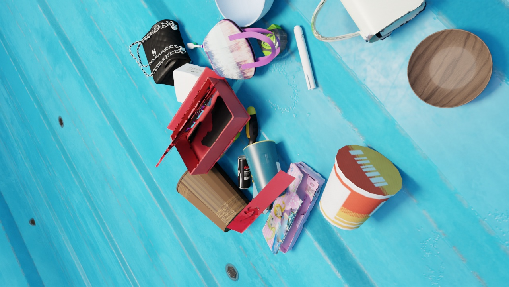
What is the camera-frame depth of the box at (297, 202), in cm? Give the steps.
Edges: (310, 167), (272, 252)
Real span parallel to the image plane ≈ 21.5 cm
Span in pixels = sqrt((310 - 272)^2 + (252 - 167)^2) = 93 px
Focal length ≈ 360 px
Depth = focal length * real span / span in pixels = 360 * 21.5 / 93 = 83.2 cm
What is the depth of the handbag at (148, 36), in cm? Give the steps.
Edges: (132, 57), (177, 26)
Real span parallel to the image plane ≈ 14.6 cm
Span in pixels = sqrt((177 - 132)^2 + (57 - 26)^2) = 55 px
Depth = focal length * real span / span in pixels = 360 * 14.6 / 55 = 95.6 cm
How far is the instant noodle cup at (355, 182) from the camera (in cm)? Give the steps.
Edges: (323, 215), (386, 158)
Real span parallel to the image plane ≈ 16.2 cm
Span in pixels = sqrt((386 - 323)^2 + (215 - 158)^2) = 85 px
Depth = focal length * real span / span in pixels = 360 * 16.2 / 85 = 68.6 cm
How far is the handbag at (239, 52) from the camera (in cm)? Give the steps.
Edges: (202, 47), (279, 47)
Real span parallel to the image plane ≈ 16.4 cm
Span in pixels = 279 - 202 = 77 px
Depth = focal length * real span / span in pixels = 360 * 16.4 / 77 = 76.7 cm
